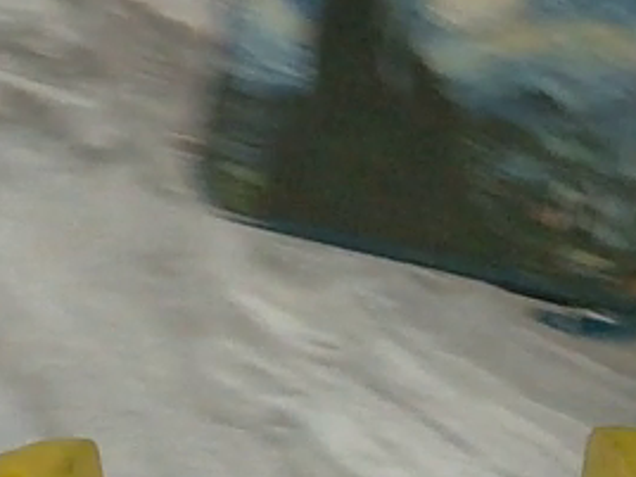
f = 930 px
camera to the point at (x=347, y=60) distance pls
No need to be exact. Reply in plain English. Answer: The point at (x=347, y=60) sits about 20 cm away.
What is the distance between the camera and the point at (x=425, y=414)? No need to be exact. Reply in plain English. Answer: It's about 27 cm away.
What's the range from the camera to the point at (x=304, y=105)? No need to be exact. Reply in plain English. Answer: The depth is 21 cm.
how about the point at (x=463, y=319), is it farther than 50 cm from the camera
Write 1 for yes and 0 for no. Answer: 0
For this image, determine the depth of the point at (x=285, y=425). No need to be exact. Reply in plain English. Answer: Roughly 28 cm.
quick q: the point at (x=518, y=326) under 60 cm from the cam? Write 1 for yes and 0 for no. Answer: 1
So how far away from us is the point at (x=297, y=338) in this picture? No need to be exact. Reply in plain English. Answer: Roughly 28 cm.
